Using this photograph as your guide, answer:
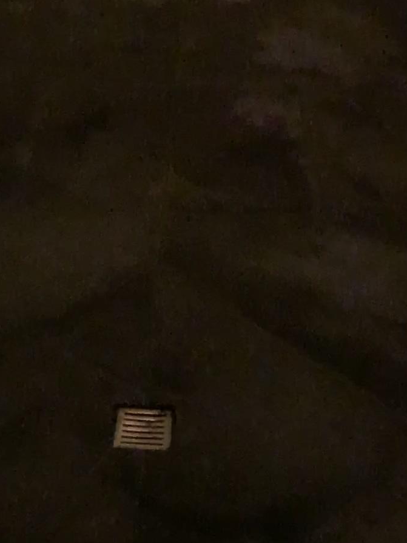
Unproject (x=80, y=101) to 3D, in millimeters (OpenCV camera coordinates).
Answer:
(-495, -681, 3841)

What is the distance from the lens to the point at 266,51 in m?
4.24

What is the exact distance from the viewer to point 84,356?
2.59 meters

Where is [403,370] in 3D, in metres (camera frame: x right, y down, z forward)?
(0.52, 0.26, 2.55)

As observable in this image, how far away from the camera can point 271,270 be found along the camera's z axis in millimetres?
2920

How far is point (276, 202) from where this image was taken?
128 inches

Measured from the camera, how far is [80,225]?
3112 millimetres

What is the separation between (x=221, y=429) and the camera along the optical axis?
237cm

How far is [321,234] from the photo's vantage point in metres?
3.08

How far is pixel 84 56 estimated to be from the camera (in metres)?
4.20

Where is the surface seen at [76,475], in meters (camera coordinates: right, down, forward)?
(-0.30, 0.48, 2.24)

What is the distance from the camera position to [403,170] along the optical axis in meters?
3.42
